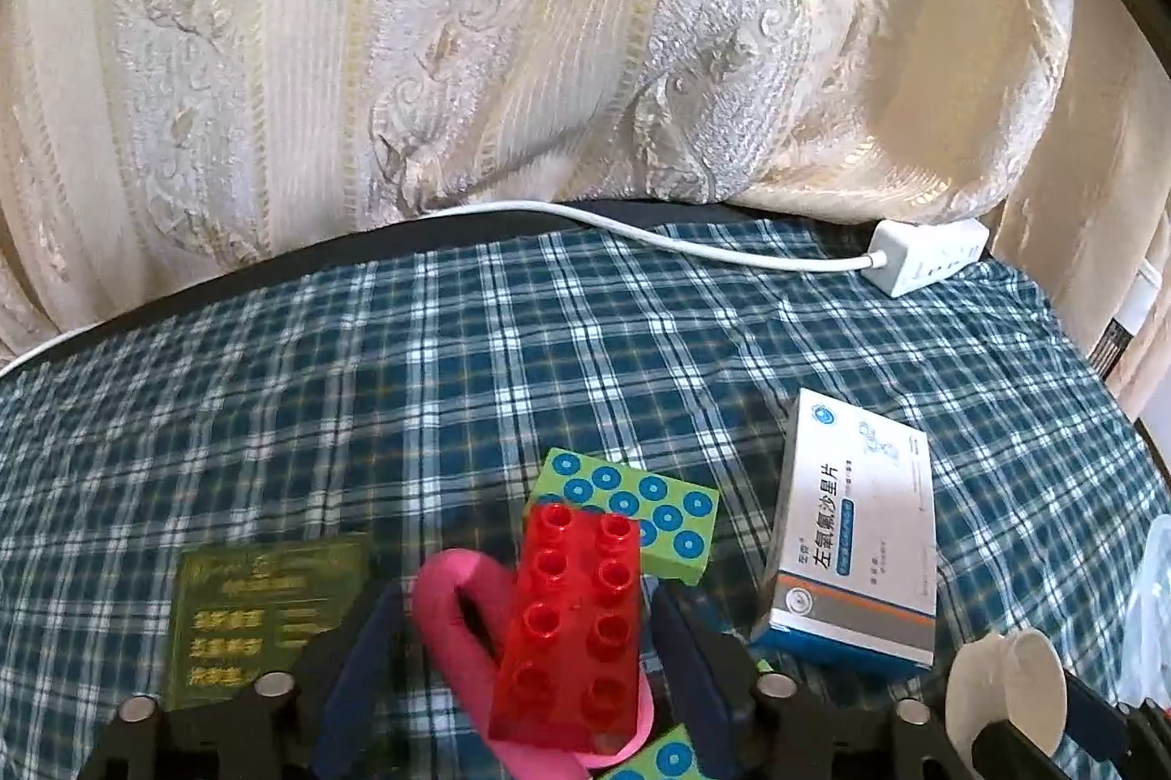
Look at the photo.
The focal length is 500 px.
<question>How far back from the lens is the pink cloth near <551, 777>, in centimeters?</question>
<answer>Looking through the camera, the pink cloth near <551, 777> is about 10.2 cm away.</answer>
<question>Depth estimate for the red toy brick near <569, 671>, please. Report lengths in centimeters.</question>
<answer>From the viewpoint of this photo, the red toy brick near <569, 671> is 10.0 cm away.</answer>
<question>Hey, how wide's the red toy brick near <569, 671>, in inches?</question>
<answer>The real-world width of the red toy brick near <569, 671> is close to 1.1 in.</answer>
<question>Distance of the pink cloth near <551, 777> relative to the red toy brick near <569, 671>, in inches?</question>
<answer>The red toy brick near <569, 671> and the pink cloth near <551, 777> sit about 1.2 in from each other.</answer>
